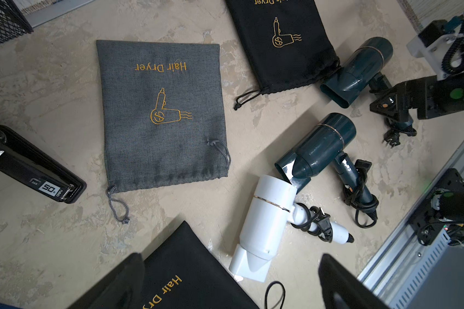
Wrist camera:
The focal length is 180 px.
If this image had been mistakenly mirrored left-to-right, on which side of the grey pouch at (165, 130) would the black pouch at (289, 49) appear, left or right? left
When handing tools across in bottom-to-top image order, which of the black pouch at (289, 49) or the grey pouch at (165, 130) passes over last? the black pouch
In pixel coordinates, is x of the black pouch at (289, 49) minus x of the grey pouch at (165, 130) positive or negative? positive
